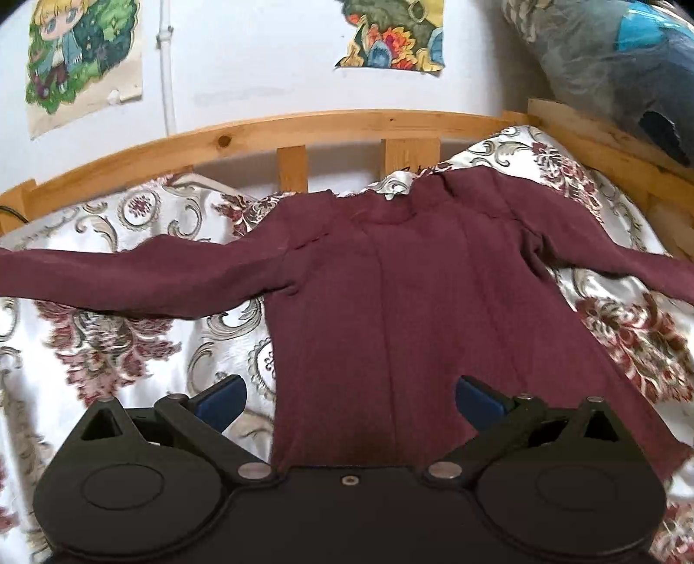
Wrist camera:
3D distance between the spot at x=463, y=400 and the spot at x=203, y=255 ... 32.1 cm
camera depth of the spot at x=373, y=445 ... 21.8 cm
viewer distance to the spot at x=374, y=57 ... 48.2 cm
the spot at x=203, y=255 z distance from camera ... 34.3 cm
camera-to-spot at x=400, y=271 distance ... 35.2 cm
the spot at x=337, y=51 z-depth ... 45.7 cm
the spot at x=465, y=66 distance from lens ... 53.4 cm
the spot at x=463, y=400 depth ... 12.3 cm
